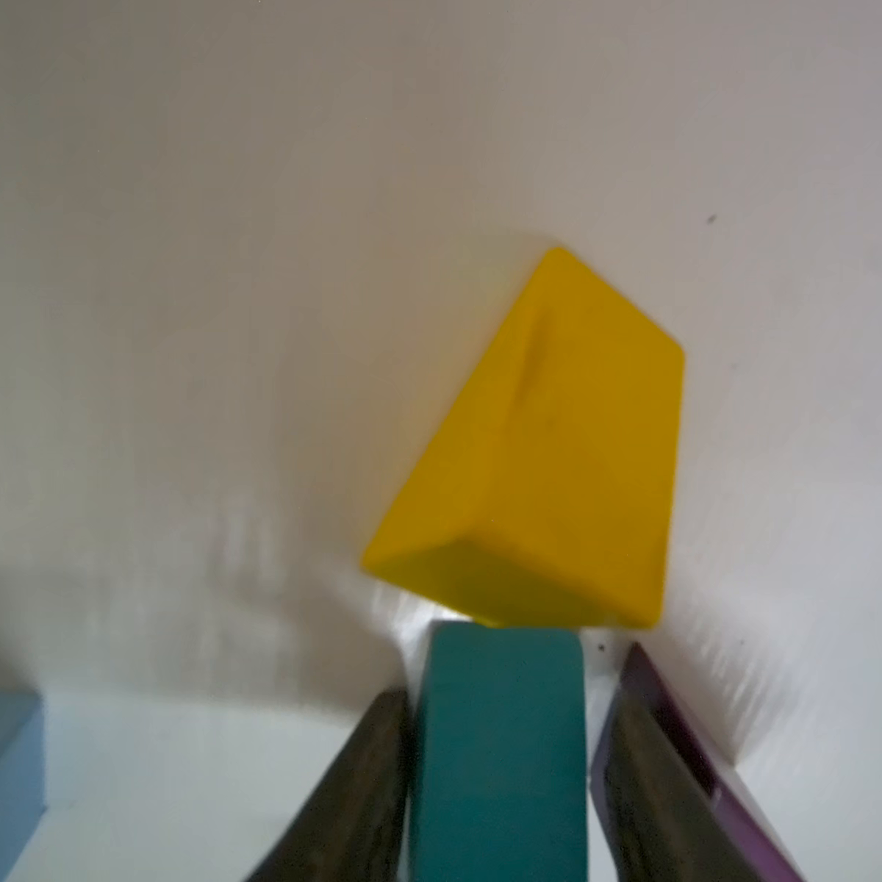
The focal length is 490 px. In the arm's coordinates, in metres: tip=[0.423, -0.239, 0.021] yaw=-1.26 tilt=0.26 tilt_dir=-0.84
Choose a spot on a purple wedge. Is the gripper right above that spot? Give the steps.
Purple wedge: at (667, 711)
Going straight down, the gripper lands at: (503, 699)
Error right in the picture ≈ 0.029 m
Error up in the picture ≈ 0.004 m
Picture right, in the arm's axes = (cos(yaw), sin(yaw)) = (cos(-1.26), sin(-1.26)) = (0.306, -0.952)
Picture up, in the arm's axes = (-sin(yaw), cos(yaw)) = (0.952, 0.306)
Move = error right · picture right + error up · picture up = 0.029 · (0.306, -0.952) + 0.004 · (0.952, 0.306) = (0.013, -0.026) m
New position = tip + move = (0.423, -0.239) + (0.013, -0.026) = (0.436, -0.265) m
Length of the move = √(0.013² + (-0.026)²) = 0.029 m
Lined up (within 0.02 m)? 0.029 ≥ 0.02, so no
